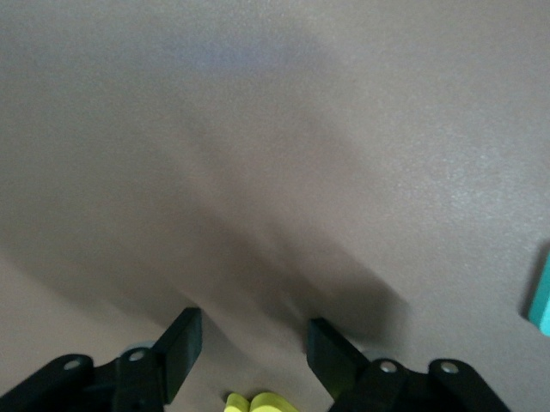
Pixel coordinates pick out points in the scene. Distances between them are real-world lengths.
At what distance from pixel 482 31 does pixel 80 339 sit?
0.705ft

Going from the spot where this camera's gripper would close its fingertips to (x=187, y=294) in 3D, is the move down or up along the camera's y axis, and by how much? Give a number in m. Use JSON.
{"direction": "up", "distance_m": 0.024}

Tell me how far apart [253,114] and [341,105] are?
0.03m

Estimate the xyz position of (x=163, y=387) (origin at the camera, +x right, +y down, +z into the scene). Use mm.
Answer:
(-31, 48, 90)

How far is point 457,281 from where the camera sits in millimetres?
131

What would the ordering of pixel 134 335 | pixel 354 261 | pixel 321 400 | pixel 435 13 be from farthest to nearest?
pixel 134 335 > pixel 354 261 > pixel 435 13 > pixel 321 400

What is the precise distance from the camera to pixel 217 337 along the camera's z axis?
0.502 feet

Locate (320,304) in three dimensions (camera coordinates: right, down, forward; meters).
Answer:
(0.018, 0.040, 0.142)

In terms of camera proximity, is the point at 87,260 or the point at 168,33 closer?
the point at 168,33

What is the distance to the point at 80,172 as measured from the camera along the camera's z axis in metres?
0.14

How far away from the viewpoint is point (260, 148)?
12.9 centimetres

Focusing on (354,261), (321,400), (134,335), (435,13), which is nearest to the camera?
(321,400)

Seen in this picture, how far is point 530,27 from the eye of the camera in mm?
107

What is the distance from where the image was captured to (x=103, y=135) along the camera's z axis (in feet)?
0.45

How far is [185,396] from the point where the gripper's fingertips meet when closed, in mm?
47

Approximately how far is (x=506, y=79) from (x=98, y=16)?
149 millimetres

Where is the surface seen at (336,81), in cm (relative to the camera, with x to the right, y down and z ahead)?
(2.1, -4.6, 11.9)

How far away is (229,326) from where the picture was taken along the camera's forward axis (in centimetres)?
15.1

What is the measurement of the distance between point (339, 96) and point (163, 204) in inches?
3.28

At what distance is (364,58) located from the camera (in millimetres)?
116

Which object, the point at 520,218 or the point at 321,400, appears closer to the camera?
the point at 321,400

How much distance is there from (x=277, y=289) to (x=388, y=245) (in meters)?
0.05

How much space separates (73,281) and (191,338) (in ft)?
0.22

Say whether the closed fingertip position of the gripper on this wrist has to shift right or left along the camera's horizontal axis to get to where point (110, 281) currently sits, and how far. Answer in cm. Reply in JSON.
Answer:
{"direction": "left", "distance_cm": 6.7}

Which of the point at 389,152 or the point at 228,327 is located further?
the point at 228,327

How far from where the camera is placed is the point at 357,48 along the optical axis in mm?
116

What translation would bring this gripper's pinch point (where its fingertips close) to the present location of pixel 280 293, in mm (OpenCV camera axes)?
(12, -26, -21)
